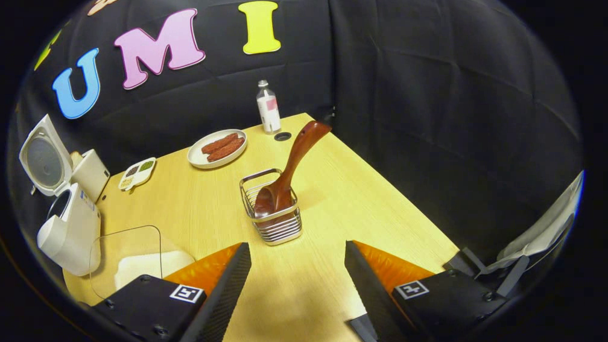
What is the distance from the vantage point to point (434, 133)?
0.631 metres

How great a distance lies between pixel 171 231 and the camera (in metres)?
0.332

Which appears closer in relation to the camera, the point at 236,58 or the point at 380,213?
the point at 380,213

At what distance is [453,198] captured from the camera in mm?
651

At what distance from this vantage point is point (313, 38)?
710mm

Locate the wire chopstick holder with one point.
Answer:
(272, 219)

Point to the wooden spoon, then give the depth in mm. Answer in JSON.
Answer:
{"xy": [294, 163], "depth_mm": 259}

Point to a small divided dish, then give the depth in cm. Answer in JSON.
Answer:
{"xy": [137, 173], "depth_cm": 49.4}

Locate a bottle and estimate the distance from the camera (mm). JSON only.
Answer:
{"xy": [268, 107], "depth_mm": 571}

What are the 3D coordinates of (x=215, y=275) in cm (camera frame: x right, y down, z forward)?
(-5.1, 7.1, 9.0)

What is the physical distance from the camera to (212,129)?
75.0 cm

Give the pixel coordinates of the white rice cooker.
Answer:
(68, 229)

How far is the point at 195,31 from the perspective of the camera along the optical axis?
0.455 metres

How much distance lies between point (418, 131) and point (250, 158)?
0.662 meters

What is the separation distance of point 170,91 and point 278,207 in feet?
2.289

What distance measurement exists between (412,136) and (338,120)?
17.07 inches

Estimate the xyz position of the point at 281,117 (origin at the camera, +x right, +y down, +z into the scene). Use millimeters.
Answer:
(-104, -287, 888)

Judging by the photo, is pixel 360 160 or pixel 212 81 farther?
pixel 212 81

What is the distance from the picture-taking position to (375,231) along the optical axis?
1.015 feet

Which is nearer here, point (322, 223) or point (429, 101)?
point (322, 223)

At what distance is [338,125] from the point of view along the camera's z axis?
1034 mm

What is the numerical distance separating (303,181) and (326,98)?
0.697 m
